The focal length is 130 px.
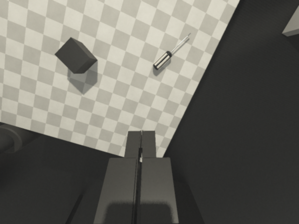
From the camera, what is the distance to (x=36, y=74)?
347 millimetres

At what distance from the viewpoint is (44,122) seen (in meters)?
0.389

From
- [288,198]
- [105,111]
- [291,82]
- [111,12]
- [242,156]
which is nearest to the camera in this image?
[111,12]

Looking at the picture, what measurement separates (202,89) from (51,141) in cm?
155.9

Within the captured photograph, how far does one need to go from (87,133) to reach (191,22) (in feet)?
1.453

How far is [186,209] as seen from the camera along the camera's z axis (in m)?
1.202

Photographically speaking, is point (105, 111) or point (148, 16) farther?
point (105, 111)

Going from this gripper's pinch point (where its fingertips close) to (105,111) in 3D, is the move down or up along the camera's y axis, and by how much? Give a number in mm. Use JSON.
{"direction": "up", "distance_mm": 28}

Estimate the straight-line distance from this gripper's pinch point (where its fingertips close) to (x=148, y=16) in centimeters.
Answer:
32.6

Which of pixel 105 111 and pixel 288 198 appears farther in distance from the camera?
pixel 288 198

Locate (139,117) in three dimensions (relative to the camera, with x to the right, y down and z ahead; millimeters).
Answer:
(-32, 19, 403)

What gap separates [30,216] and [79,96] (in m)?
2.151

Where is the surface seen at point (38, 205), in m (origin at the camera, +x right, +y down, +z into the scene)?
(-1.314, 1.109, 1.496)

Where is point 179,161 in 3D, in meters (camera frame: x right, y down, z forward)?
(0.340, 0.556, 1.424)

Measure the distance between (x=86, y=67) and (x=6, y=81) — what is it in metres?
0.232

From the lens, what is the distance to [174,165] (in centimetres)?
144.0

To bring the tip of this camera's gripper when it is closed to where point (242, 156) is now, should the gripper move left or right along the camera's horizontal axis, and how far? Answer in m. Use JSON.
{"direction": "right", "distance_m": 1.077}

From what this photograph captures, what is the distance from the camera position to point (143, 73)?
36.2cm

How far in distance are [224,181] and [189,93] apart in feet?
5.510

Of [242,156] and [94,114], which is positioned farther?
[242,156]

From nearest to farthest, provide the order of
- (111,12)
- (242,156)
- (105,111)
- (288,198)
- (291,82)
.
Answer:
(111,12), (105,111), (291,82), (242,156), (288,198)

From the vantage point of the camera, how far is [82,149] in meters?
1.306

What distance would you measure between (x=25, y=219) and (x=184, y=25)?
2547mm

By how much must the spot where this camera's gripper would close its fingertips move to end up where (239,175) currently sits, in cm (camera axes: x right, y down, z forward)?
(110.5, 74.6, 140.3)

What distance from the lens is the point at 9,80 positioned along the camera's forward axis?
34.7 cm

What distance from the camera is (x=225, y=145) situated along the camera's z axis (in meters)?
1.395

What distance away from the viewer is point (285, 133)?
139.8 cm
